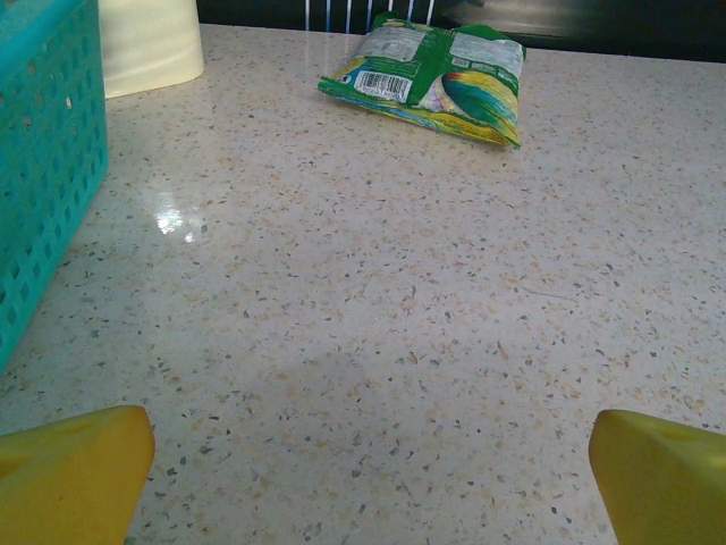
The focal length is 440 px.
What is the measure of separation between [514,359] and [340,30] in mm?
343

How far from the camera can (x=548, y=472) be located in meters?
0.160

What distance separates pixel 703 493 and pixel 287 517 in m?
0.118

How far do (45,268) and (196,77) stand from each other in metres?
0.191

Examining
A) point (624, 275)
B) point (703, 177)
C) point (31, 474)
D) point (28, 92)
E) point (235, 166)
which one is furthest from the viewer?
point (703, 177)

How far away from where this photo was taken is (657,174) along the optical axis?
0.293m

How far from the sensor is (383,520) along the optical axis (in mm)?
145

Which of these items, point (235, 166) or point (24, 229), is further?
point (235, 166)

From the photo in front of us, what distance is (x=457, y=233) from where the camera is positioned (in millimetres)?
237

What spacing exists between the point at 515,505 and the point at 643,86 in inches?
15.00

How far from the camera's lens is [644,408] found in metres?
0.180

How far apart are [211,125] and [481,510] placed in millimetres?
255

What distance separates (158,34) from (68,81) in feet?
0.427

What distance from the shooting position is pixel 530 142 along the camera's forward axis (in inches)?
11.90

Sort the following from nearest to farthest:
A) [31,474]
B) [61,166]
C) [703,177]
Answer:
[31,474]
[61,166]
[703,177]

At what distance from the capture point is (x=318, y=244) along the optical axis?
221 mm

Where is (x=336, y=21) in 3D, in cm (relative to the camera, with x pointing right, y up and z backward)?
(-2.4, 22.5, -39.4)

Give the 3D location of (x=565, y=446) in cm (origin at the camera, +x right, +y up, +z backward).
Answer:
(7.7, -6.7, -16.7)

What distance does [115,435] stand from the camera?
82mm

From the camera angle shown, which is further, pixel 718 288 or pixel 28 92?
pixel 718 288

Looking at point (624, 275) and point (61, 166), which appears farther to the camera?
point (624, 275)

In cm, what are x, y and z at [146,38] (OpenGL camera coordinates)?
(-13.4, 14.5, -27.2)

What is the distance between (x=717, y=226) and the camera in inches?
10.35
